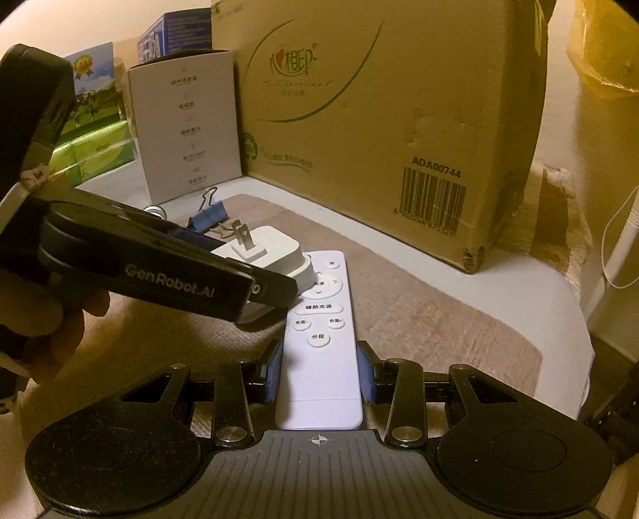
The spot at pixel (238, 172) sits 0.38 metres from the camera.
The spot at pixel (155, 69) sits 0.24 metres from the camera.
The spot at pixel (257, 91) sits 0.29 metres from the camera.
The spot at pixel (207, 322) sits 0.19 metres from the camera.
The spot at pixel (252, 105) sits 0.31 metres from the camera.
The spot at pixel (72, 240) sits 0.07 metres from the camera.
